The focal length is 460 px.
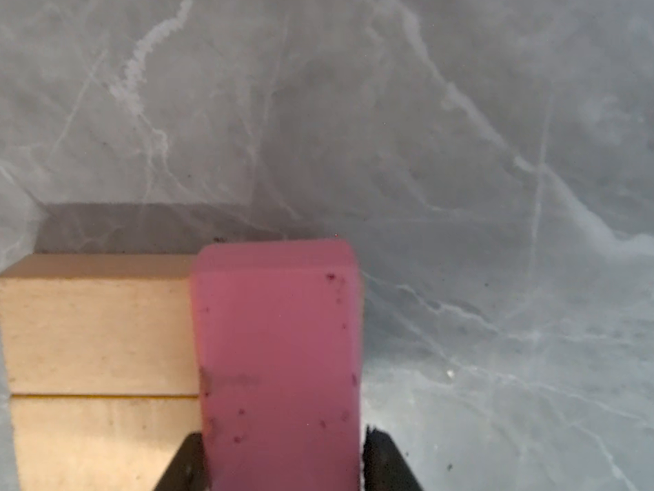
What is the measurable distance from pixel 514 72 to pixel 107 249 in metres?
0.098

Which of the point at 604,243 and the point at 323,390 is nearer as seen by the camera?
the point at 323,390

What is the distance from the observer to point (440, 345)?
0.386ft

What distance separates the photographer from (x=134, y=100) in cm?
9.5

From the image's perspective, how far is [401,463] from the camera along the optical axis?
8.9cm

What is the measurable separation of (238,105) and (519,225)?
68mm

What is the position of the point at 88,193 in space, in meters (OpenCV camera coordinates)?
(-0.054, -0.011, 0.100)

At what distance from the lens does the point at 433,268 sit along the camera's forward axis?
11.2cm

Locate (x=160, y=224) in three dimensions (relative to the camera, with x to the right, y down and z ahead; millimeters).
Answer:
(-38, -5, 103)

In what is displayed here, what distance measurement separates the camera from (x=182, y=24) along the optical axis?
0.299 feet

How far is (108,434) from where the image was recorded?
0.332 ft

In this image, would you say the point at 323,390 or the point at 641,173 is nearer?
the point at 323,390

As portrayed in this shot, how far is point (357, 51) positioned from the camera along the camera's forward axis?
3.78 inches

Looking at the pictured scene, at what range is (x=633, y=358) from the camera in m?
0.123

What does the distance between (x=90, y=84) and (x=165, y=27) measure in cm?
2.0

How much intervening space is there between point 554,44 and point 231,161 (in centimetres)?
7.3

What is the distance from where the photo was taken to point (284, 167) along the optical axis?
4.01 inches

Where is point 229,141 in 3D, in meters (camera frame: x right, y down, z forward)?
(-0.022, -0.022, 0.099)

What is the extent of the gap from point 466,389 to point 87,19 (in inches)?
4.65
